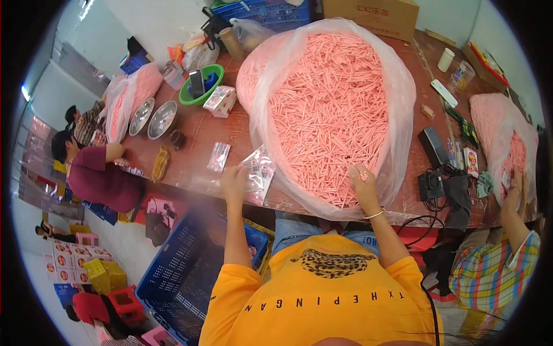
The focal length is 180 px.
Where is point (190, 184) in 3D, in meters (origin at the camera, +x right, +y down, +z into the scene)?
(-0.328, 0.039, 0.582)

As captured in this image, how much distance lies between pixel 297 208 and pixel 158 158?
61.6cm

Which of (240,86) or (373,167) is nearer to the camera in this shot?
(373,167)

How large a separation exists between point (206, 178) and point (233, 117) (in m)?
0.248

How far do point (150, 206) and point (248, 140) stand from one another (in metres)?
0.813

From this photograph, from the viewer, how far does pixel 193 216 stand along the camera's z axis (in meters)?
0.769

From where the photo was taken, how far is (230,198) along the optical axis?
44.5 centimetres

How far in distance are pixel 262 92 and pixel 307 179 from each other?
279 millimetres

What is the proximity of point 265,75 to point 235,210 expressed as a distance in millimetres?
393

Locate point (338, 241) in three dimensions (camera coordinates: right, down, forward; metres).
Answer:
(0.166, 0.194, 0.459)

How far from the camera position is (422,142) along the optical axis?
0.433 metres

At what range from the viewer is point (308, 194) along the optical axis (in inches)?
17.61

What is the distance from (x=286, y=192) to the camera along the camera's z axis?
0.487m

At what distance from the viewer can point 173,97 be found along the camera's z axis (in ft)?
2.606

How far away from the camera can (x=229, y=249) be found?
40.7cm

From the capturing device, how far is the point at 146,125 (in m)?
0.692

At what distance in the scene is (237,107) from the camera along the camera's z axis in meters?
0.636

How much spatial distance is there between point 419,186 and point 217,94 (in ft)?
2.435

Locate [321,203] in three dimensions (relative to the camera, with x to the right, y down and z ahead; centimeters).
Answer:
(10.0, 7.3, 42.1)

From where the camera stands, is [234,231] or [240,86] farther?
[240,86]
